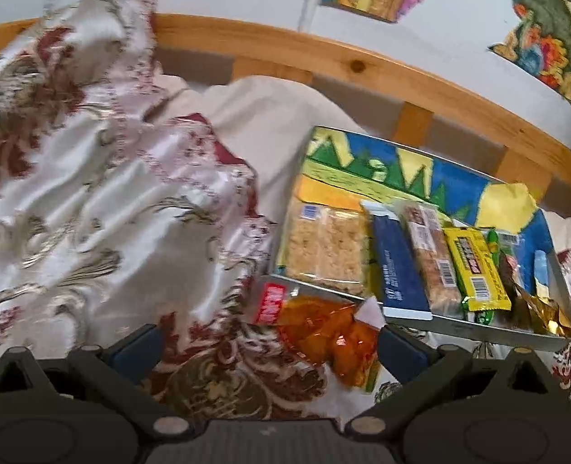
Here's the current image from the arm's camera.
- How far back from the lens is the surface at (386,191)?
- 40.2 cm.
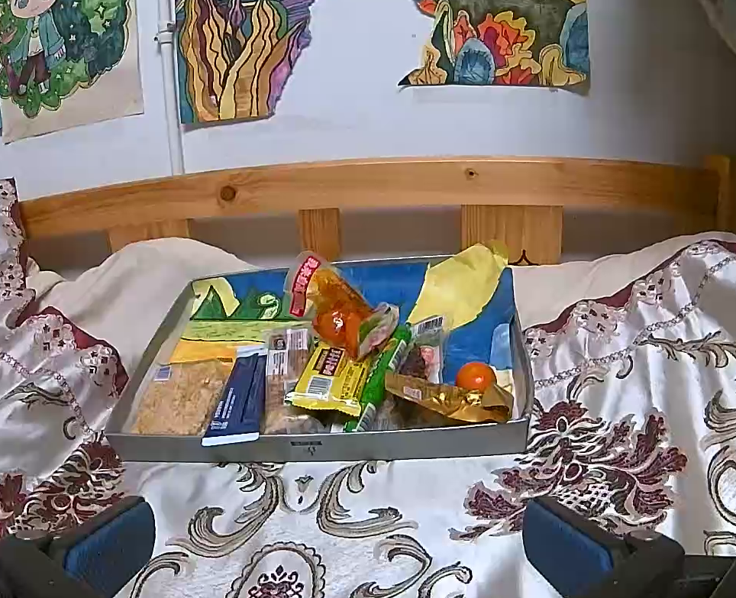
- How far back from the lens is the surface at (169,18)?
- 65.1 cm.
